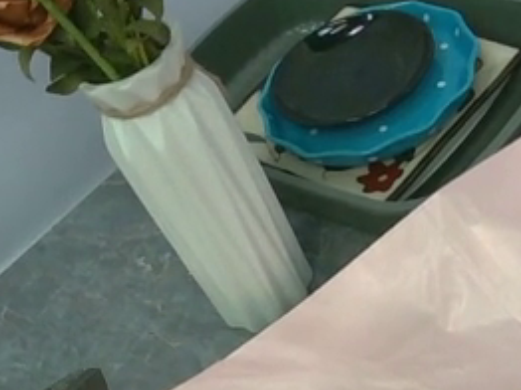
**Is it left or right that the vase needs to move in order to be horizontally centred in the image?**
Right.

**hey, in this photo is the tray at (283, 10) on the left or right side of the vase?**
Right.

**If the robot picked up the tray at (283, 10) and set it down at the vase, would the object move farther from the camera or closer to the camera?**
Closer.

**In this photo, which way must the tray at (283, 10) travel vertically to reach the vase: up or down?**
Down.

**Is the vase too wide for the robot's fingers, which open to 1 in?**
Yep.

